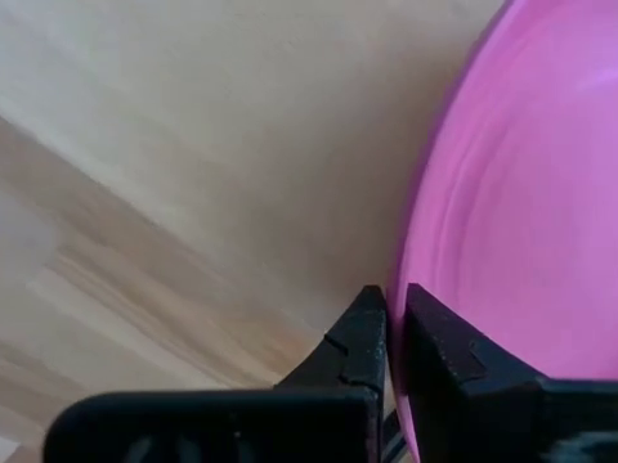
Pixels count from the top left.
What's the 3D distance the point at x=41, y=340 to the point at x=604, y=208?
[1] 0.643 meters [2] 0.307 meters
[2]
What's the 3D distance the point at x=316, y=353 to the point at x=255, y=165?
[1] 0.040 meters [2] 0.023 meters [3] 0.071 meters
[3]
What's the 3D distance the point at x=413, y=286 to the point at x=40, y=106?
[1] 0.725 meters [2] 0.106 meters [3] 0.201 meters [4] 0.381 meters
[2]
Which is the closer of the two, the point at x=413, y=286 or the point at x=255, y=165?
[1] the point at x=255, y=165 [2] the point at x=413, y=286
[2]
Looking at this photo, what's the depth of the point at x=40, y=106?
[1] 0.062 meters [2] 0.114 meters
[2]
